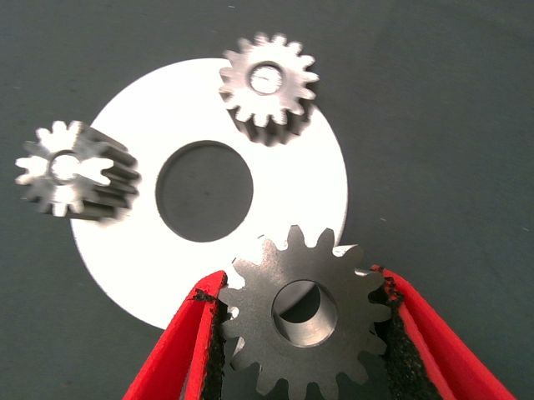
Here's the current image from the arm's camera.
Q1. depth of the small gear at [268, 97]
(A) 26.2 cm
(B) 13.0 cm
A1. B

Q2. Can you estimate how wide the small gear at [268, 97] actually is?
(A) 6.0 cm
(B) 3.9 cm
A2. B

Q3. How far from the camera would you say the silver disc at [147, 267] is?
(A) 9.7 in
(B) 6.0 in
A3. B

